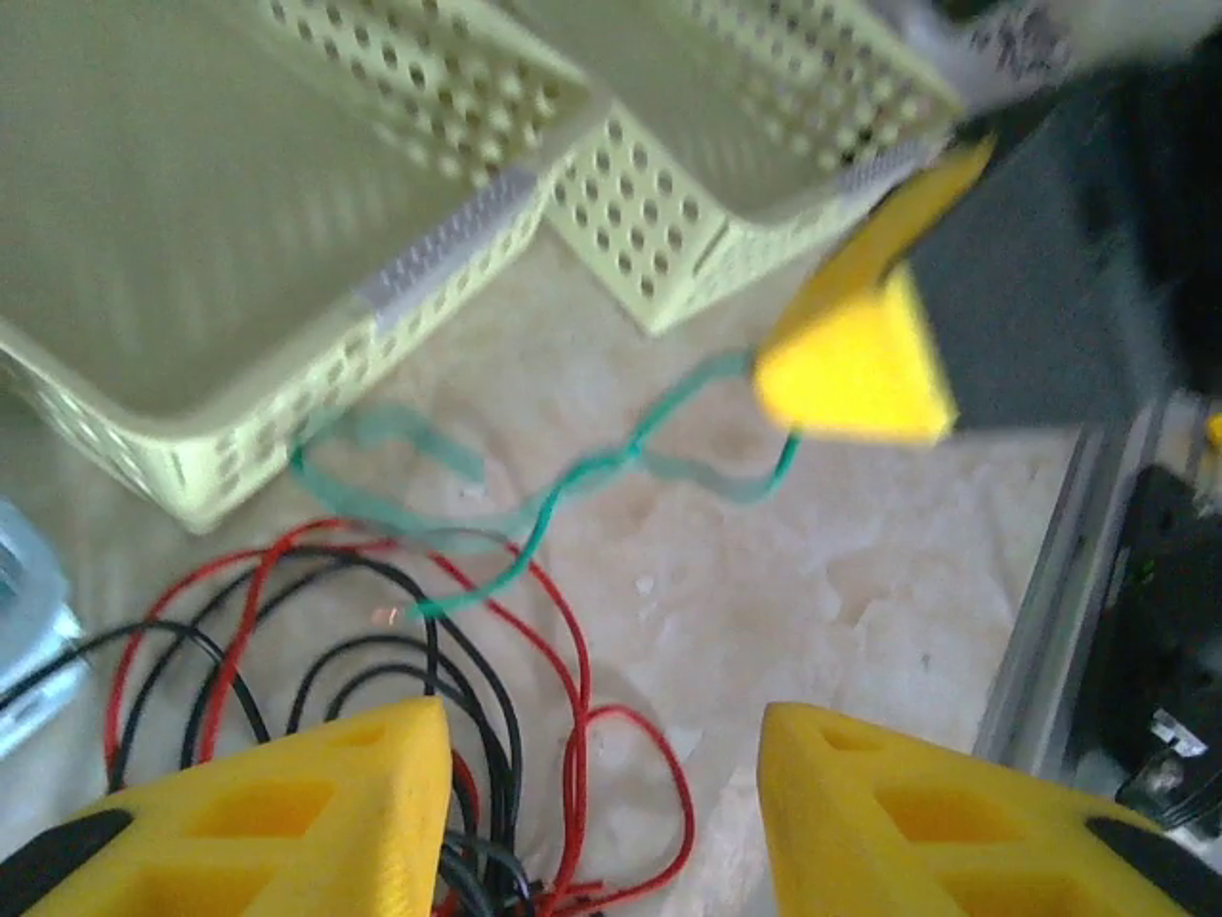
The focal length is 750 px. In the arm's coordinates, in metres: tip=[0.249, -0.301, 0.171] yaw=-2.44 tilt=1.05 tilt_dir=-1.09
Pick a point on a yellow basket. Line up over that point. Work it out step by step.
Yellow basket: at (256, 191)
Spot straight below the gripper: (412, 845)
Gap right in the image: about -0.096 m
Gap up in the image: about 0.233 m
Image right, in the arm's axes = (cos(yaw), sin(yaw)) = (cos(-2.44), sin(-2.44)) = (-0.764, -0.645)
Image up, in the arm's axes = (-sin(yaw), cos(yaw)) = (0.645, -0.764)
Move = gap right * image right + gap up * image up = -0.096 * (-0.764, -0.645) + 0.233 * (0.645, -0.764) = (0.224, -0.116) m
Target = tip + move = (0.249, -0.301) + (0.224, -0.116) = (0.473, -0.417) m
Length of the move = sqrt(0.224^2 + (-0.116)^2) = 0.252 m
Lined up to begin with (within 0.02 m)? 0.252 >= 0.02, so no
